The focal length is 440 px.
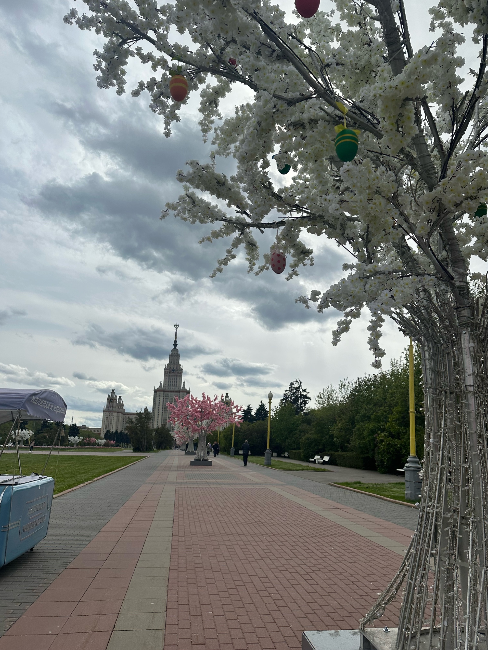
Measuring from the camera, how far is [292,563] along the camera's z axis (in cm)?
626

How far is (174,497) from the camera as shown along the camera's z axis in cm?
1240

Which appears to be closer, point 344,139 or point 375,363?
point 344,139

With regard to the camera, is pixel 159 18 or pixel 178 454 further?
pixel 178 454

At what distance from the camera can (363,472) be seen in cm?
2873

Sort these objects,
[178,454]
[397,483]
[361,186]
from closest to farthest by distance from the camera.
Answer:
[361,186] < [397,483] < [178,454]

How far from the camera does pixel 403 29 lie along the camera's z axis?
3.21 metres

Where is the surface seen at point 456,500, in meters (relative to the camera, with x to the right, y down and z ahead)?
(1.45, 1.20, 3.03)

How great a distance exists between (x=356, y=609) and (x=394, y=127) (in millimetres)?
4588

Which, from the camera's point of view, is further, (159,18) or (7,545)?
(7,545)

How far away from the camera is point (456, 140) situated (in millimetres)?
3030

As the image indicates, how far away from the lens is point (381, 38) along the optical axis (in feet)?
11.5

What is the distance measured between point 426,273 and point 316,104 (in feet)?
4.75

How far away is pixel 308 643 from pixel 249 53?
430cm

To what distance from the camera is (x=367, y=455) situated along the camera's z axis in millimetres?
30837

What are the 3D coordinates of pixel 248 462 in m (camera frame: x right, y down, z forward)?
(0.33, 10.69, 34.59)

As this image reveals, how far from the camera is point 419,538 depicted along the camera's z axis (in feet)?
10.5

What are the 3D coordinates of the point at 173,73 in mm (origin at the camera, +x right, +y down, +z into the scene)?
(-584, -2082, 3673)

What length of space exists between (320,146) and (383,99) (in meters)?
0.80

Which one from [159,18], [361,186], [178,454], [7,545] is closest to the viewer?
[361,186]

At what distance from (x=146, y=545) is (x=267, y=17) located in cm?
711

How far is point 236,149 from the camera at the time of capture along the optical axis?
3538 millimetres

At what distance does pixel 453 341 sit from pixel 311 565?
176 inches
